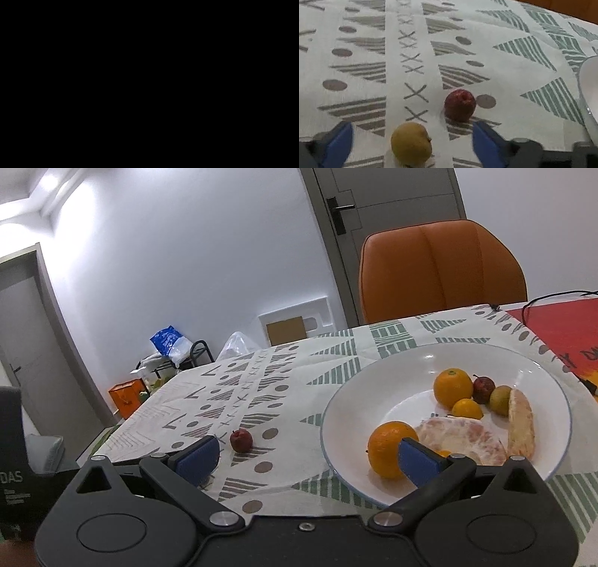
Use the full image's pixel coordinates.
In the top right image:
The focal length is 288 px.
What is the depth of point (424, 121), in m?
0.21
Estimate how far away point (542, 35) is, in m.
0.37
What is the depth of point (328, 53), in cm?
25.1
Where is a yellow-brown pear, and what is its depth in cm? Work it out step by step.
Position in the image: (411, 143)
Opposite edges: (391, 146), (432, 146)
Size in the image = 432 − 391 = 41 px
True size ≈ 2.6 cm
Distance from the camera = focal length × true size ÷ size in the image = 288 × 2.6 ÷ 41 = 18.3 cm
